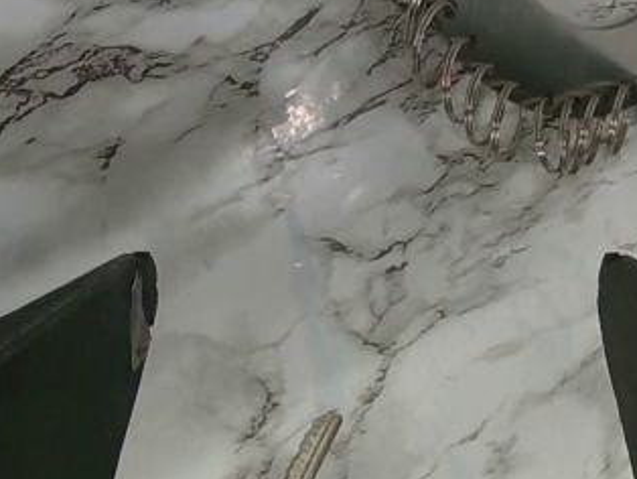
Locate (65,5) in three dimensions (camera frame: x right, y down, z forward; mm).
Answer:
(-51, -48, 165)

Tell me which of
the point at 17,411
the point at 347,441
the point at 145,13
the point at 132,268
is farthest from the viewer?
the point at 347,441

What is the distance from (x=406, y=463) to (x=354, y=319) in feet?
0.188

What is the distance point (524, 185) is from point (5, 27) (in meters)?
0.146

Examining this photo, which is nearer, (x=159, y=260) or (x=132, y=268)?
(x=132, y=268)

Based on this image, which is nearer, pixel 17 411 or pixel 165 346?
pixel 17 411

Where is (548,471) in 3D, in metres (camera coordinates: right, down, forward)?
(0.083, 0.083, 0.285)

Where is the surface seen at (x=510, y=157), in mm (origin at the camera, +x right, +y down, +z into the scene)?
(56, -24, 229)

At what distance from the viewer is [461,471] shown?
10.41 inches

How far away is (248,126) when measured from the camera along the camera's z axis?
191mm

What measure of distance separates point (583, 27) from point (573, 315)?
0.097 meters

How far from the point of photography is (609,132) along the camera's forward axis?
0.241 m

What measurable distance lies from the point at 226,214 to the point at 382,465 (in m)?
0.100

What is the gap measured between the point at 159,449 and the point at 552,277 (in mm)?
129

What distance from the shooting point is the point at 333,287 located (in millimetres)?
217

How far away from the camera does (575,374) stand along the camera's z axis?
27.4 cm

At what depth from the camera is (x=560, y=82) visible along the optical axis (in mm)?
226

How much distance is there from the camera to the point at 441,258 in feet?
0.756

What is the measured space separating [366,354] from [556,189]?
7.8 centimetres

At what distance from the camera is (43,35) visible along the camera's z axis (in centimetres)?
16.6

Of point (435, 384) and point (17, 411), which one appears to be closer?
point (17, 411)

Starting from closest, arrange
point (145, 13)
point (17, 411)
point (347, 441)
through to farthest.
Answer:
point (17, 411) < point (145, 13) < point (347, 441)

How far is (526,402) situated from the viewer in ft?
0.876
